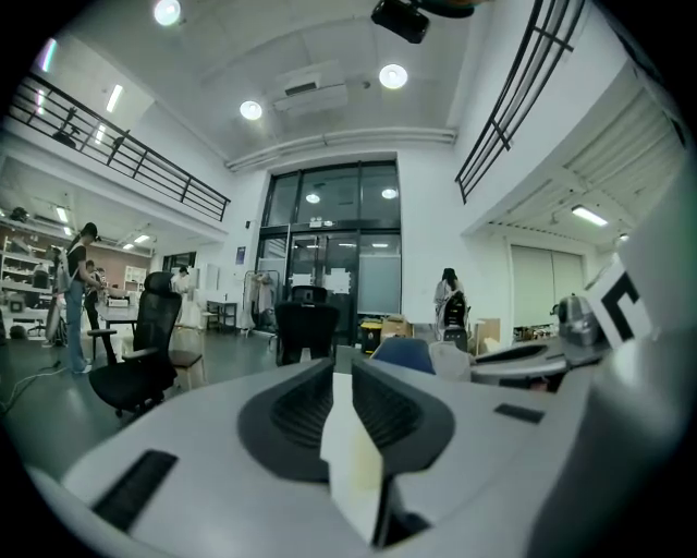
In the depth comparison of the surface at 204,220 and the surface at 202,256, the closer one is the surface at 204,220.
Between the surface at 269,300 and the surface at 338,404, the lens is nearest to the surface at 338,404.
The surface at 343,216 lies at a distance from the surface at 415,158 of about 2.21 metres.
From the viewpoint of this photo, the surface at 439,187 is 2.95 metres away.
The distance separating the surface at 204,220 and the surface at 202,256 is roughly 1.37 metres.
